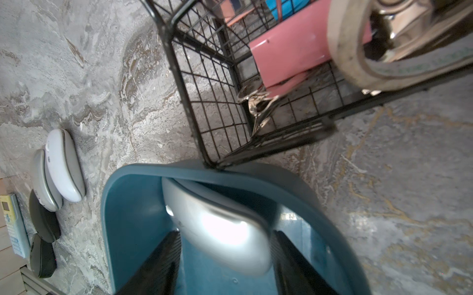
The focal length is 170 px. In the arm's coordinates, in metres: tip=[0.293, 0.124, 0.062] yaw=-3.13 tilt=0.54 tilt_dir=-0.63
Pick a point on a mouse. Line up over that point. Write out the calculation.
Mouse: pixel (217, 217)
Spot straight below the gripper: (229, 236)
Error right in the picture ≈ -0.007 m
Error up in the picture ≈ 0.010 m
Picture right, in the arm's axes = (cos(yaw), sin(yaw)) = (cos(-3.13), sin(-3.13)) = (-1.000, -0.012)
Picture up, in the arm's axes = (-sin(yaw), cos(yaw)) = (0.012, -1.000)
Move = error right · picture right + error up · picture up = -0.007 · (-1.000, -0.012) + 0.010 · (0.012, -1.000) = (0.007, -0.010) m
Target = tip + move = (0.293, 0.124) + (0.007, -0.010) = (0.300, 0.114) m
Distance to move = √(0.007² + (-0.010)²) = 0.012 m
Lined up before moving (within 0.02 m)? 0.012 < 0.02, so yes
